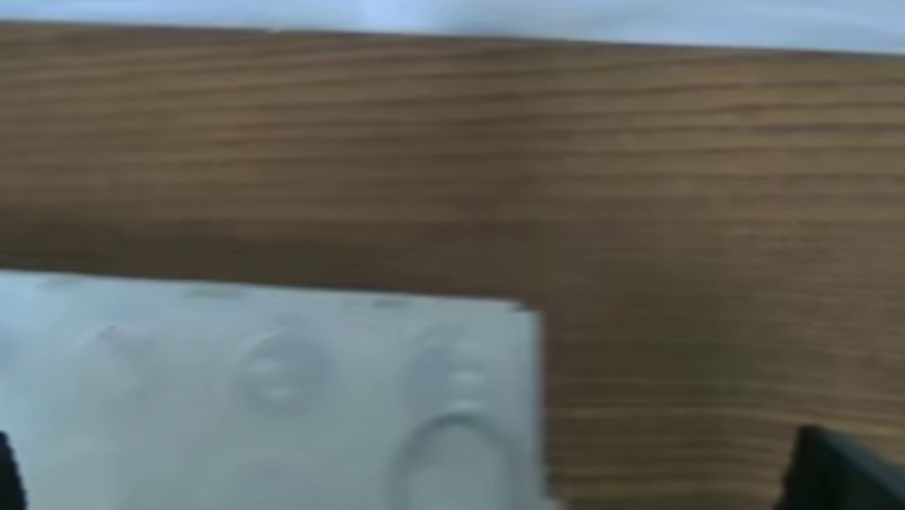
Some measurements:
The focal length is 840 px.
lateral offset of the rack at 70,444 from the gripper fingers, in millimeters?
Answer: 61 millimeters left
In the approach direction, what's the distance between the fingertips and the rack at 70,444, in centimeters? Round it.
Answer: 3 centimeters
